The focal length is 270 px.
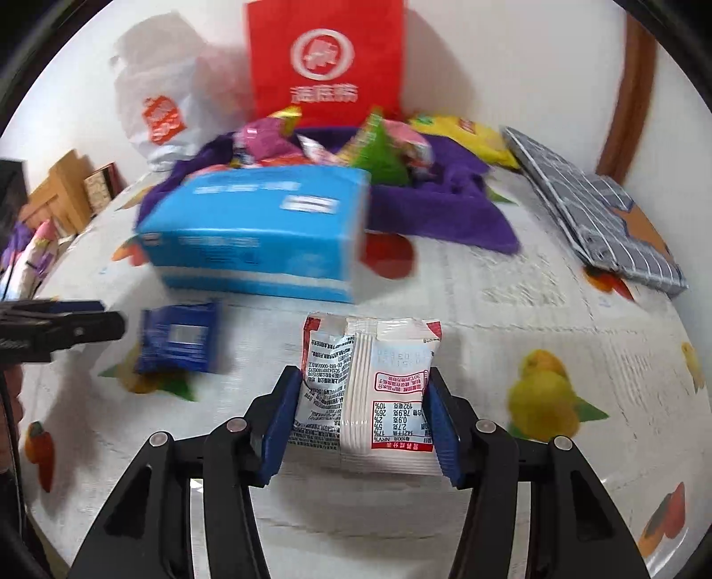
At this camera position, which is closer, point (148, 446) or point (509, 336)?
point (148, 446)

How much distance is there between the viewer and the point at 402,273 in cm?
19.1

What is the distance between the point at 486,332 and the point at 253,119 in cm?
48.1

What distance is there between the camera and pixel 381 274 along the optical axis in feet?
0.620

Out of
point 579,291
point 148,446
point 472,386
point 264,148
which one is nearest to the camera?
point 148,446

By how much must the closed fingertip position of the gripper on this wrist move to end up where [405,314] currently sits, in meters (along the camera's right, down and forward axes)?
(0.026, -0.030, 0.038)

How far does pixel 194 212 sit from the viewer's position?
143 millimetres

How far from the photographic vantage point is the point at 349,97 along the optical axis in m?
0.308

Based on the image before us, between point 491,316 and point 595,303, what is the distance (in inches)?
4.43

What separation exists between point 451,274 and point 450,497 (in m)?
0.146

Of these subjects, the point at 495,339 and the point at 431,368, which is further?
the point at 495,339

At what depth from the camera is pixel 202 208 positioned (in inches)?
5.67

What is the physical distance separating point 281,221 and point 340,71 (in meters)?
0.311

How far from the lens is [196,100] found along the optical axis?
0.277 m

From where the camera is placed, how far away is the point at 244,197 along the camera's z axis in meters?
0.148

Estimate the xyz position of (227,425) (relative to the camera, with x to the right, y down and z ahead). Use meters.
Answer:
(-0.042, 0.038, 0.072)

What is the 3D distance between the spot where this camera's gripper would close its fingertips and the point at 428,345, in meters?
0.035

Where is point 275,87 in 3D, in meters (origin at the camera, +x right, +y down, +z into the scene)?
(-0.130, -0.323, 0.302)

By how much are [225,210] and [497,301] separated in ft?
0.608

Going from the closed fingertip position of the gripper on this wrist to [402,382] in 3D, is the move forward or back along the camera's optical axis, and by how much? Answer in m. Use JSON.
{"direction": "back", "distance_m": 0.026}

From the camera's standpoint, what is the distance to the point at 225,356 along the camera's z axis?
0.475 feet

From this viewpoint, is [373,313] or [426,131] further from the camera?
[426,131]

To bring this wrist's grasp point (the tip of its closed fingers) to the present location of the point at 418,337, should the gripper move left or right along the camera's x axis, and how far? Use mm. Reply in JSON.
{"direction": "right", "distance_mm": 25}

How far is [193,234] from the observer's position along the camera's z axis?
0.134 m

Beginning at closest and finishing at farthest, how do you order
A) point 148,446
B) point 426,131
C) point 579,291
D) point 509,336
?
point 148,446 < point 509,336 < point 579,291 < point 426,131

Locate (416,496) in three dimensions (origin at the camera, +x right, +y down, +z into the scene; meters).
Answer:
(0.024, 0.084, 0.096)

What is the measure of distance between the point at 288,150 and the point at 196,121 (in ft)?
0.686
